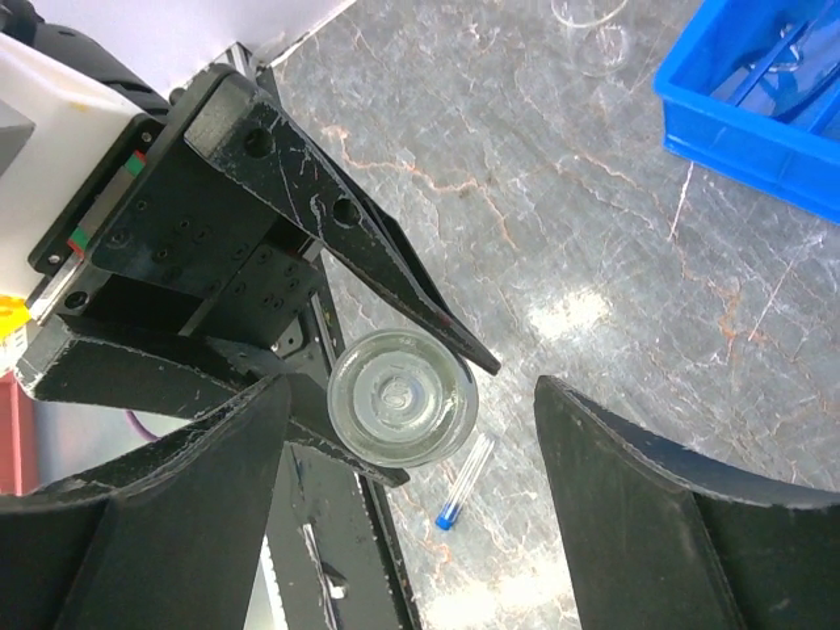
Approach-axis distance from fingertips to the blue plastic bin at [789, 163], please.
~7.5 inches

Tell me whether the blue plastic bin is left or right of the end effector.
right

